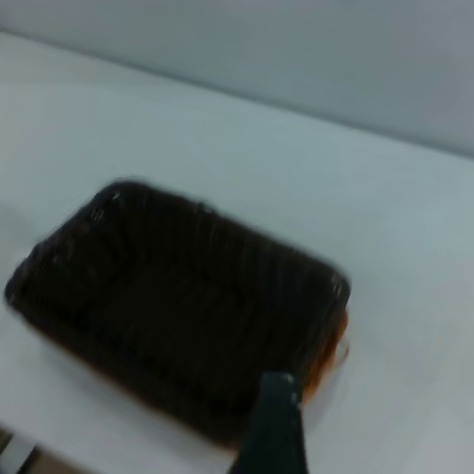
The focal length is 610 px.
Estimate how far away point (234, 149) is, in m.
0.80
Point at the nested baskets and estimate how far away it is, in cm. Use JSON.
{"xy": [174, 313], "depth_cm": 64.2}
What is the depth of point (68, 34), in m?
0.92
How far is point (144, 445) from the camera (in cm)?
58.7
